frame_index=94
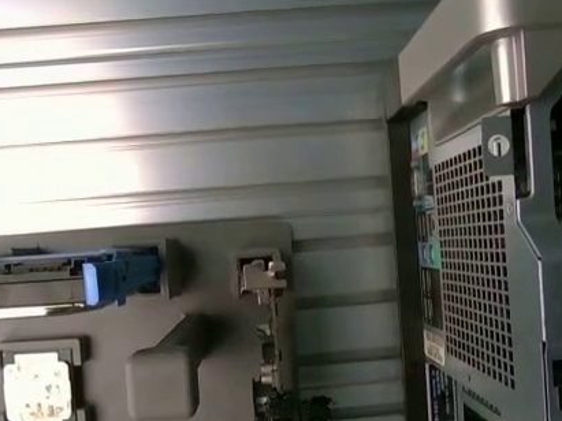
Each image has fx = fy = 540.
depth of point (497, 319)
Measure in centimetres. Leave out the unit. 24.5
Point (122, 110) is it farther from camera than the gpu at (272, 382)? Yep.
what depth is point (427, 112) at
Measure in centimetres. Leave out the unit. 32.9
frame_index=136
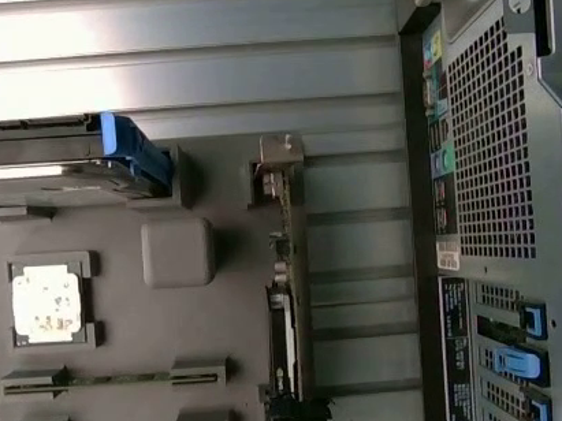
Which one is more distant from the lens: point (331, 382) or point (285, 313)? point (331, 382)
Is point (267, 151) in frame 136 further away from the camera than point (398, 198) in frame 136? Nope.
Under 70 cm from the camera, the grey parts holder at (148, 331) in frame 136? Yep.
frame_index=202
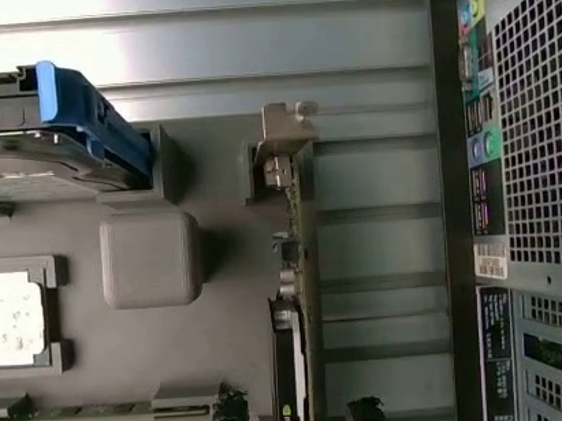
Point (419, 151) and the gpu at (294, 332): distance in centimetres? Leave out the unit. 14.2
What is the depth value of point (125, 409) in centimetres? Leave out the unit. 27.9
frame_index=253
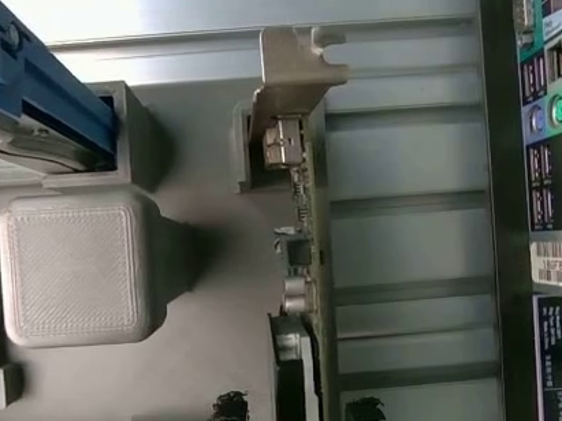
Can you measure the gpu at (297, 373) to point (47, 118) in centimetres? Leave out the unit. 10.2
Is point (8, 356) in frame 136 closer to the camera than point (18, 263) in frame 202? Nope.
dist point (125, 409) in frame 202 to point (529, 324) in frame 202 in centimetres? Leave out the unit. 21.9
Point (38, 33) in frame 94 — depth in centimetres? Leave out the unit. 37.4
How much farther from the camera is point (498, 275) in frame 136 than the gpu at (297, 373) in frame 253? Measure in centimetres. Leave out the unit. 10.5
